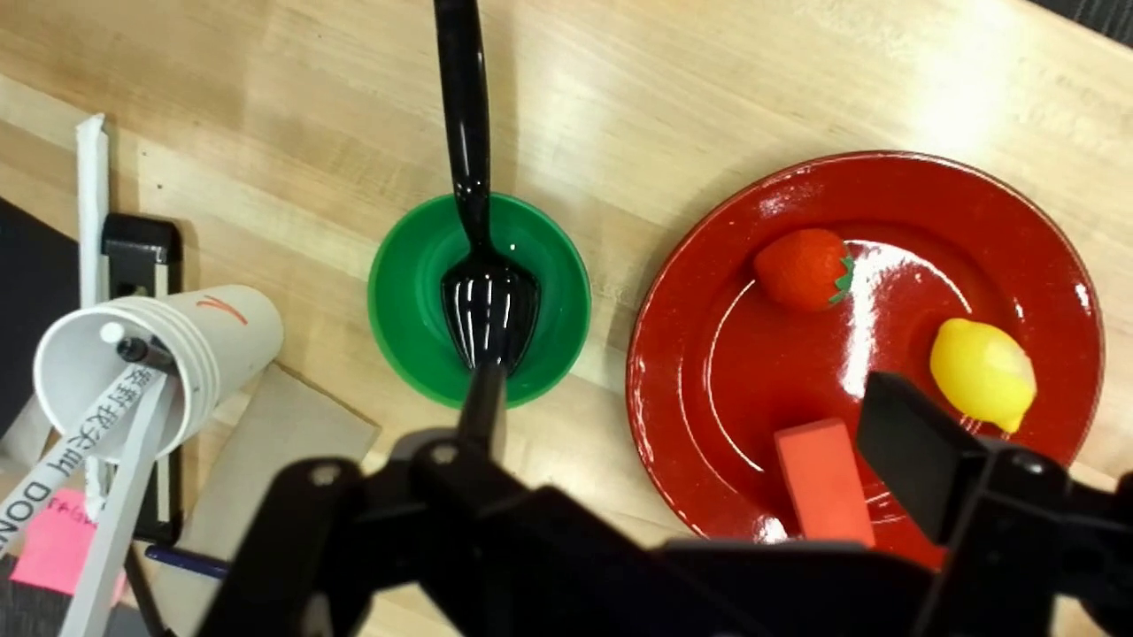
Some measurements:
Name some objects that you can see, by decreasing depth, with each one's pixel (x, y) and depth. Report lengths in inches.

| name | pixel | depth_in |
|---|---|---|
| pink sticky note | [57, 541] | 18.2 |
| blue pen | [209, 566] | 17.8 |
| red plate | [715, 368] | 15.3 |
| green bowl | [408, 324] | 14.6 |
| red rectangular block | [818, 461] | 14.1 |
| black spoon | [490, 302] | 14.0 |
| yellow toy lemon | [978, 367] | 13.8 |
| white paper cup | [219, 338] | 13.7 |
| red toy strawberry | [806, 270] | 13.4 |
| black marker | [136, 350] | 12.1 |

